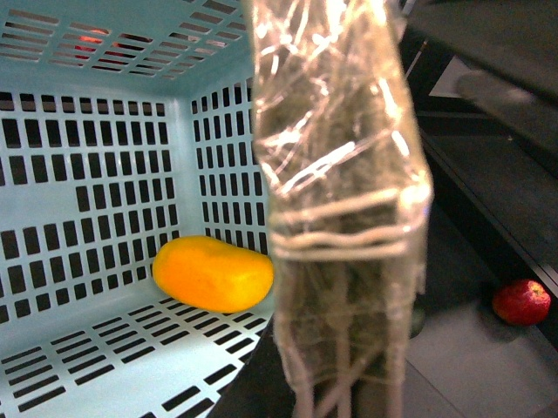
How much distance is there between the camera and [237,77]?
279 millimetres

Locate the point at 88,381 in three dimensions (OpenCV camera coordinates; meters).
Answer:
(-0.123, 0.109, 0.222)

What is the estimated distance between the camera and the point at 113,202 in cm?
30.2

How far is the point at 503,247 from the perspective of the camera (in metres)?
0.749

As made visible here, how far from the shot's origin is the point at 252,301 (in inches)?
11.05

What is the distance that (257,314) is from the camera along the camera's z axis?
28.1 centimetres

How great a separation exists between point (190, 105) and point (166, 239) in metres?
0.128

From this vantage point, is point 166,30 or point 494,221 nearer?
point 166,30

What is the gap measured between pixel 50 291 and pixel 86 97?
6.08 inches

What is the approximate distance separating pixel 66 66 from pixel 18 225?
0.403 ft

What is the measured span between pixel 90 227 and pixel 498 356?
0.685 m

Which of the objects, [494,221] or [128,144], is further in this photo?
[494,221]

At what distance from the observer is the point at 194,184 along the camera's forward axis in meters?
0.338

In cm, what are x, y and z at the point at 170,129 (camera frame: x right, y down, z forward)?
(-10.1, -7.9, 32.3)

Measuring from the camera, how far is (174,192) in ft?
1.101

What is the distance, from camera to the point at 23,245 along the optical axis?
260 millimetres
